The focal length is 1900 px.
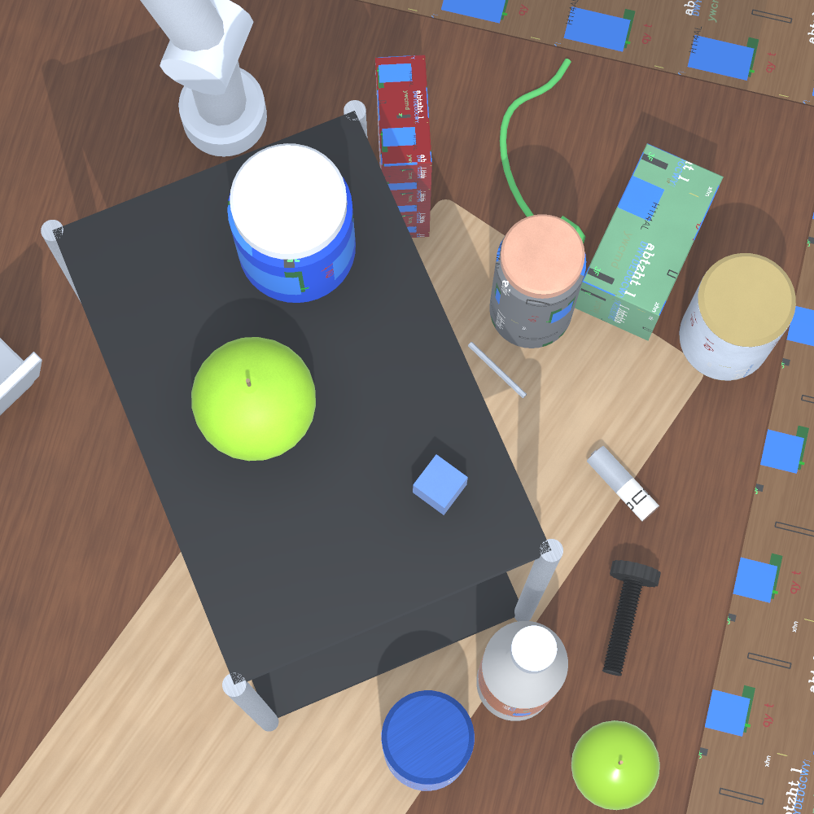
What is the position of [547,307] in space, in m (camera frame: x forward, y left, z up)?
(1.417, -0.105, 0.075)

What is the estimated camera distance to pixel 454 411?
1.209 meters

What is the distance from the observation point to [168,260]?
1.233 meters

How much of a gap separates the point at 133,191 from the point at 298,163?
45.3 cm

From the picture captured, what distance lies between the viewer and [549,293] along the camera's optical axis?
1.392 m

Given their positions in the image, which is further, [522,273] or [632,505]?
[632,505]

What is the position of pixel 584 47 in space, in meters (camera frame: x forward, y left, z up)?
(2.487, -0.232, 0.472)

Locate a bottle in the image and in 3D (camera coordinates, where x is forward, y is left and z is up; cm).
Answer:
[521, 670], at (125.8, -7.6, -17.5)

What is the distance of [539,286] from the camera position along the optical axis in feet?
4.566

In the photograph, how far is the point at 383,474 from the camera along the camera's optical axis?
1.199 meters

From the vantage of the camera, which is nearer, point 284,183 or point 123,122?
point 284,183

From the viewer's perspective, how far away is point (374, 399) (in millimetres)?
1211

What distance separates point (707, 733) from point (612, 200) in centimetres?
92.8

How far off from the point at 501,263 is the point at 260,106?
278mm

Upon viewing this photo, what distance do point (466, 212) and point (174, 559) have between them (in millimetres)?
370

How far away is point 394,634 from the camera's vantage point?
146.7 cm

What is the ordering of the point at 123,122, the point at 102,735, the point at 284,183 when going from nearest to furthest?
the point at 284,183
the point at 102,735
the point at 123,122

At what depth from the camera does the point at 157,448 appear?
47.37 inches
